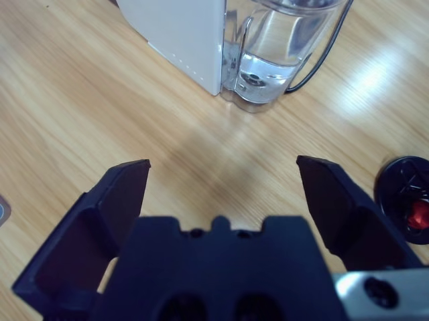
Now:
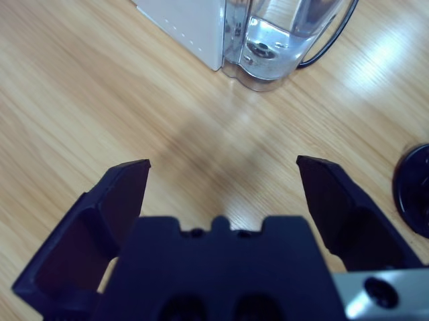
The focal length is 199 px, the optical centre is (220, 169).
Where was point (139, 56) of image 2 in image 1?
[150, 83]
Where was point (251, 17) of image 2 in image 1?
[244, 53]
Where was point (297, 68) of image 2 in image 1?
[284, 93]
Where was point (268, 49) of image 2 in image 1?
[259, 79]
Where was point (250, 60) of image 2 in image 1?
[244, 87]
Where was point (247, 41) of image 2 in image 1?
[240, 72]
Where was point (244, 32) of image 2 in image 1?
[239, 65]
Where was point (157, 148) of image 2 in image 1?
[163, 161]
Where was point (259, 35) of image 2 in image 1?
[252, 68]
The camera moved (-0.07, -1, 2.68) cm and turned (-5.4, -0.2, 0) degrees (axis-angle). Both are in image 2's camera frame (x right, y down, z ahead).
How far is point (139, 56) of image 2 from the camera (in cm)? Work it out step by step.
Same point in image 1: (150, 83)
Lens distortion: small
Corrected for the turn = (150, 83) rotated by (5.4, 0.2, 0) degrees = (147, 60)
Shift in x = 147 - 139 = 8 px, too small to triangulate
Estimated depth ≈ 22.4 cm
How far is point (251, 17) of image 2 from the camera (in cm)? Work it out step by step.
Same point in image 1: (244, 53)
Lens distortion: small
Corrected for the turn = (244, 53) rotated by (5.4, 0.2, 0) degrees = (246, 26)
Shift in y = 26 - 17 = 9 px, too small to triangulate
Estimated depth ≈ 14.7 cm
